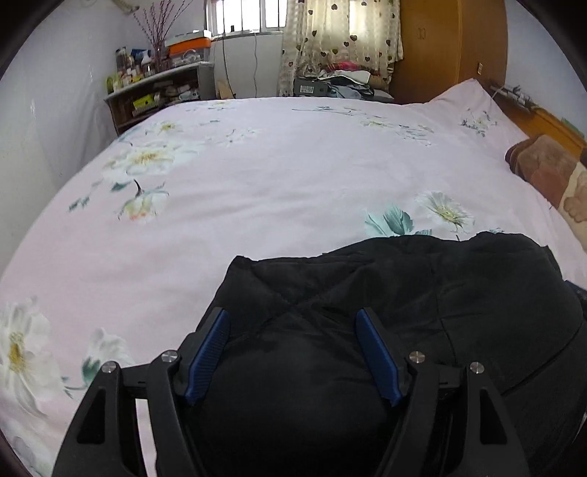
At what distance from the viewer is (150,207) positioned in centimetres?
24.8

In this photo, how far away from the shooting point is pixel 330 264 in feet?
0.494

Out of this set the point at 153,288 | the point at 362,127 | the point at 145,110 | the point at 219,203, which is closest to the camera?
the point at 153,288

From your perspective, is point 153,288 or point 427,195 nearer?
point 153,288

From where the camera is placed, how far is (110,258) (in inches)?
7.44

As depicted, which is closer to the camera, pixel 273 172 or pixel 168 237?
pixel 168 237

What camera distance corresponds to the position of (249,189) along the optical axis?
11.12 inches

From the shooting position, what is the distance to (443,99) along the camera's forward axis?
848 mm

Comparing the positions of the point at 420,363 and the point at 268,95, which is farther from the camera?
the point at 268,95

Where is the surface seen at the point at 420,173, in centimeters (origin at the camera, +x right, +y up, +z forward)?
(24.0, 14.2, 34.5)

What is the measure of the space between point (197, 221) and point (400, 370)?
0.770 feet

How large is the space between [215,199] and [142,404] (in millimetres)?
235

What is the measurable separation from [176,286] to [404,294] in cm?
18.4

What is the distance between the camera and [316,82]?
48.52 inches

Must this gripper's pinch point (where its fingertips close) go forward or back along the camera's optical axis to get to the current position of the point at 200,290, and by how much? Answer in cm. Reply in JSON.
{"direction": "forward", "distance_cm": 5.1}

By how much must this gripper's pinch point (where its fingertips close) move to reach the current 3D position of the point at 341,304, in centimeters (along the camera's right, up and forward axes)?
(3.3, 0.2, 0.3)

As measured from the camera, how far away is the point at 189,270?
19.4cm

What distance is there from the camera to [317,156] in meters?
0.356

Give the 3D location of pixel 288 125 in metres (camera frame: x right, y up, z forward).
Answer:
(-0.001, 0.299, 0.477)

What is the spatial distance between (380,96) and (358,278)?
1.620 m

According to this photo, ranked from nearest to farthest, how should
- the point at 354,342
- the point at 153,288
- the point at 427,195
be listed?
the point at 354,342, the point at 153,288, the point at 427,195

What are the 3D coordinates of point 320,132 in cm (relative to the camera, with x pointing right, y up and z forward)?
(7.0, 26.3, 44.8)

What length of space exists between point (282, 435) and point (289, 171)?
1.022 feet

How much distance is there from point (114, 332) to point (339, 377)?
17.8 cm

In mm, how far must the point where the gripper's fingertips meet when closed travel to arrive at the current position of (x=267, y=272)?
31

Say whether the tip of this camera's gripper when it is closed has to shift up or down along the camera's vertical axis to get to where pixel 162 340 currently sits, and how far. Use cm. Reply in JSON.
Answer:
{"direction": "down", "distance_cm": 3.4}

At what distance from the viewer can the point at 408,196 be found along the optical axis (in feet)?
0.972
